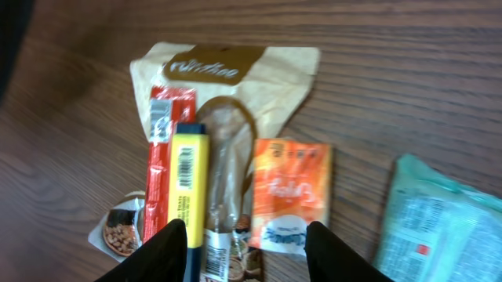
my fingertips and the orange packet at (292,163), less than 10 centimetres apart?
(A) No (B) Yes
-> B
